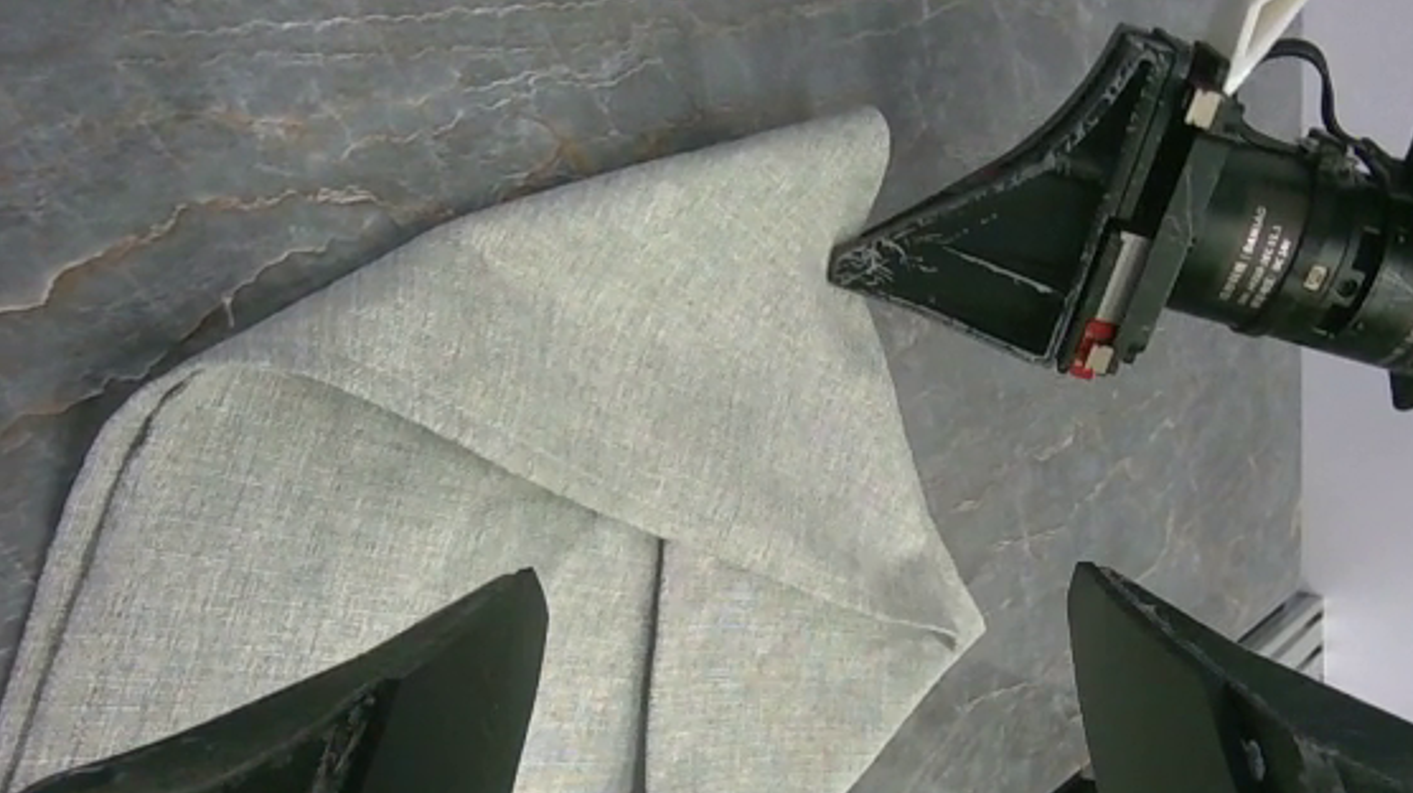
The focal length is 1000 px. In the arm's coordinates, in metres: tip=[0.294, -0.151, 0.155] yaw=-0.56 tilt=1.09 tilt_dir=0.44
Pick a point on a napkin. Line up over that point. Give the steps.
Napkin: pixel (570, 433)
Spot straight below the gripper: (391, 524)
Offset right in the image ~ 0.051 m
Offset up in the image ~ 0.022 m
Image right, in the arm's axes = (cos(yaw), sin(yaw)) = (cos(-0.56), sin(-0.56)) = (0.847, -0.531)
Image up, in the arm's axes = (-sin(yaw), cos(yaw)) = (0.531, 0.847)
Move = offset right * image right + offset up * image up = 0.051 * (0.847, -0.531) + 0.022 * (0.531, 0.847) = (0.055, -0.008) m
Target = tip + move = (0.294, -0.151) + (0.055, -0.008) = (0.349, -0.159) m
Length of the move = sqrt(0.055**2 + (-0.008)**2) = 0.056 m
Lined up to begin with (within 0.02 m)? 0.056 >= 0.02, so no
